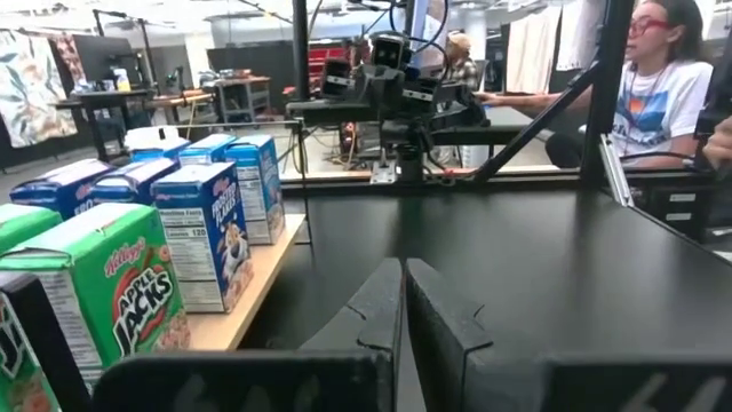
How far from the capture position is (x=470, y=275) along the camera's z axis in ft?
1.464

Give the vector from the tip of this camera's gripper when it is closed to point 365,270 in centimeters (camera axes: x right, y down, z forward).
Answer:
(-1.5, 5.9, 36.2)

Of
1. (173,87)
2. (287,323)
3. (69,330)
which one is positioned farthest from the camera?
(173,87)

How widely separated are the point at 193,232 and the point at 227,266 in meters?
0.044

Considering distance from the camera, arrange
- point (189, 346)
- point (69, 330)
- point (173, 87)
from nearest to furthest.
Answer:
point (69, 330)
point (189, 346)
point (173, 87)

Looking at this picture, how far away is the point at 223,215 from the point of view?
0.319m

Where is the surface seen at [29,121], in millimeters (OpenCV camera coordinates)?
(-4270, -1098, 4600)

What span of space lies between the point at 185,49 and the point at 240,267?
5375 millimetres

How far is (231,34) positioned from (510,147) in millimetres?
5164

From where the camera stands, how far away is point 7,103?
14.307 feet

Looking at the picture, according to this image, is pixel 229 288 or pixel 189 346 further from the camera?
pixel 229 288

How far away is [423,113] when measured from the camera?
22.85 inches

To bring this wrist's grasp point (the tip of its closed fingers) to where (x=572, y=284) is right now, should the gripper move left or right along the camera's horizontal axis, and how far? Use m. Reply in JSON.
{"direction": "right", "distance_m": 0.219}

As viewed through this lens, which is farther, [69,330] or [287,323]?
[287,323]

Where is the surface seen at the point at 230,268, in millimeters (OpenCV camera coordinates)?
(-123, 52, 328)

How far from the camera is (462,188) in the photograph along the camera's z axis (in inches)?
29.42

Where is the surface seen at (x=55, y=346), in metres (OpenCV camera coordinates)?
(-0.149, 0.065, 0.174)

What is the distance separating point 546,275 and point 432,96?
302 mm

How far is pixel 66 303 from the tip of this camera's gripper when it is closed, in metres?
0.169

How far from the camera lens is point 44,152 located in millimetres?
4779

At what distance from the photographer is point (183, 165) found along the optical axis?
41.1 cm

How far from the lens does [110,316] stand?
19.3 centimetres

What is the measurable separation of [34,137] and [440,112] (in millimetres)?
5901

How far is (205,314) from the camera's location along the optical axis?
0.325 meters

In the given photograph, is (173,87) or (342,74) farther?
(173,87)

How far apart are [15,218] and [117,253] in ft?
0.254

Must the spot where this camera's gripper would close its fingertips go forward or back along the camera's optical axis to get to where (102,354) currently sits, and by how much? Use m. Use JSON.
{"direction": "forward", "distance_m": 0.077}
